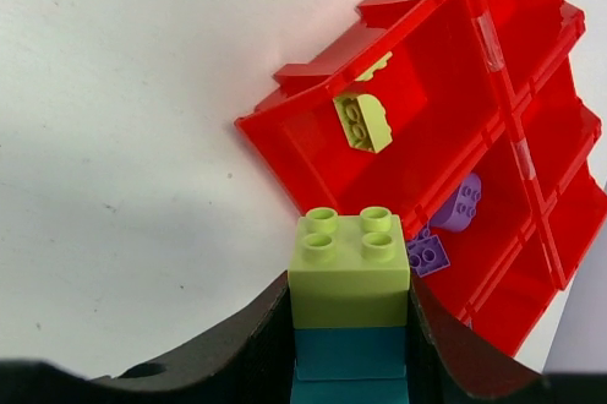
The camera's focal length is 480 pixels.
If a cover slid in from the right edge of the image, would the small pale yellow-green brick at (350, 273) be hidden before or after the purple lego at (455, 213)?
after
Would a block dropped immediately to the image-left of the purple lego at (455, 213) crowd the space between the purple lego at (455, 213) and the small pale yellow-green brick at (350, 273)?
yes
